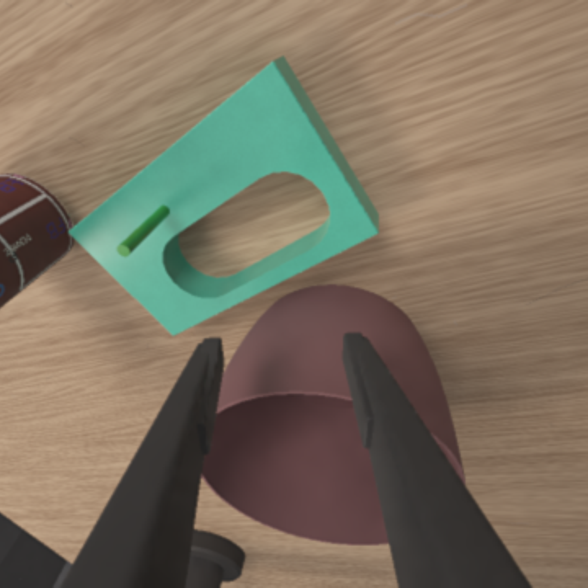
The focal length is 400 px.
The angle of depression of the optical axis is 53 degrees.
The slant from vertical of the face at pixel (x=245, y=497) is 0 degrees.
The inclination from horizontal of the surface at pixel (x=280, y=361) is 89 degrees.
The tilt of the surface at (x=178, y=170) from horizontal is 0 degrees.
